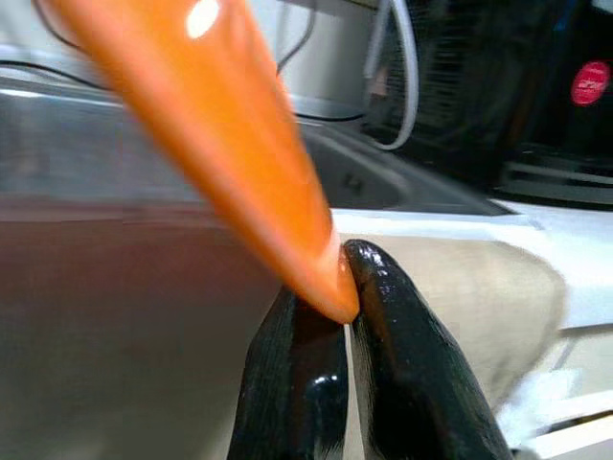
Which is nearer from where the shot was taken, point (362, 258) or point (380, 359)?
point (380, 359)

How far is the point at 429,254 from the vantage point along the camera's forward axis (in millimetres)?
195

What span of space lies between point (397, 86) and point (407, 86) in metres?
0.026

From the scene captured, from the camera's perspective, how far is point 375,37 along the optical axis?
0.587 meters

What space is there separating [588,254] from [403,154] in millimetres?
281

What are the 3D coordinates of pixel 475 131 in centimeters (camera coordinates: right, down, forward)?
(18.9, -9.9, 42.2)

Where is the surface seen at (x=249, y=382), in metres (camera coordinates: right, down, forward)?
(-0.009, 0.026, 0.062)

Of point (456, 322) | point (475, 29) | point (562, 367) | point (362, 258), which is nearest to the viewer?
point (362, 258)

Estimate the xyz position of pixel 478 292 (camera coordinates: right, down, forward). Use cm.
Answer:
(8.2, 3.4, 18.0)

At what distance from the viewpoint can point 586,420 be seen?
0.348 meters

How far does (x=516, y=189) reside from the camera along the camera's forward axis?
388mm

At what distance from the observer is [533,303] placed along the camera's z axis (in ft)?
0.630

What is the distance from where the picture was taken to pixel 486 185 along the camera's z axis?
40.5 centimetres

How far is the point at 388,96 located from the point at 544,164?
24.6 cm

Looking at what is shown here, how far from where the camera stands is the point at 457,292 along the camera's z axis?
0.175m

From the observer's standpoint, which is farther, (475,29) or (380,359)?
(475,29)

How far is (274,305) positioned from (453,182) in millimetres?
413

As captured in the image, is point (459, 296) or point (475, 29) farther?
point (475, 29)

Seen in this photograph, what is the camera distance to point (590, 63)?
396 mm

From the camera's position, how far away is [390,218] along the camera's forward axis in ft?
0.774

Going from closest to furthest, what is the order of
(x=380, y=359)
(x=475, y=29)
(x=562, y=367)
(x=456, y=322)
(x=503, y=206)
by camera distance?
(x=380, y=359)
(x=456, y=322)
(x=562, y=367)
(x=503, y=206)
(x=475, y=29)

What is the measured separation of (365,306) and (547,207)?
394 millimetres

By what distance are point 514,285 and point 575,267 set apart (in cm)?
6.9
